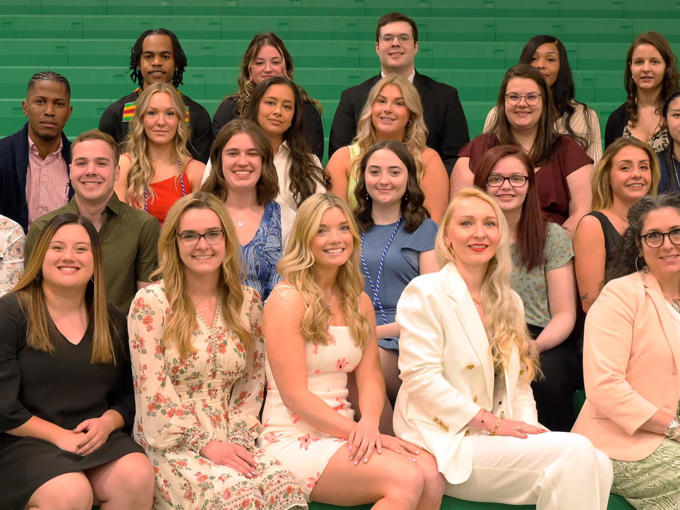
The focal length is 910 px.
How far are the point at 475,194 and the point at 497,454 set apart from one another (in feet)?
2.39

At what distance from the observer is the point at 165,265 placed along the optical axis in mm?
2541

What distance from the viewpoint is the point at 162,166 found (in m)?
3.56

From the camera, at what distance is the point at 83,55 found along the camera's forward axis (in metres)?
6.01

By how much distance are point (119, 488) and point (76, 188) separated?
1.09 m

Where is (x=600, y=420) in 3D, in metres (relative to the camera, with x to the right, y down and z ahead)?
(0.74, 0.47, 2.56)

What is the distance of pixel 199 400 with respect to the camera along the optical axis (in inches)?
98.7

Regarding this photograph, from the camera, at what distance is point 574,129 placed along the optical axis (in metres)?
3.82

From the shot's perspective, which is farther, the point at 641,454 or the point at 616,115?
the point at 616,115

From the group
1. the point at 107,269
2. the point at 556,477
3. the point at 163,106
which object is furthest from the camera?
the point at 163,106

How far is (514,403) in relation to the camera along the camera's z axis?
8.32 feet

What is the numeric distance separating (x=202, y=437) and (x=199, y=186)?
51.9 inches

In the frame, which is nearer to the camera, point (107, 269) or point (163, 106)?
point (107, 269)

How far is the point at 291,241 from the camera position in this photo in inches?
104

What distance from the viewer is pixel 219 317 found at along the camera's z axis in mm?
2571

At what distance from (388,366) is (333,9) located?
4418 mm

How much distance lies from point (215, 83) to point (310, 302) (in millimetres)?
3378

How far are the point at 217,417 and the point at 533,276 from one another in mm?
1156

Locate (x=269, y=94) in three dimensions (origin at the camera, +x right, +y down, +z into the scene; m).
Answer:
(-0.27, -0.61, 3.51)

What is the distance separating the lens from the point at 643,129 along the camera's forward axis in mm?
3844

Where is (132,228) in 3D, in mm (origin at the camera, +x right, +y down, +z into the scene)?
(-680, -88, 3021)

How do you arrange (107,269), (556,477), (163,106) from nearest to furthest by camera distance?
(556,477), (107,269), (163,106)

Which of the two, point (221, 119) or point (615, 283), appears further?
point (221, 119)
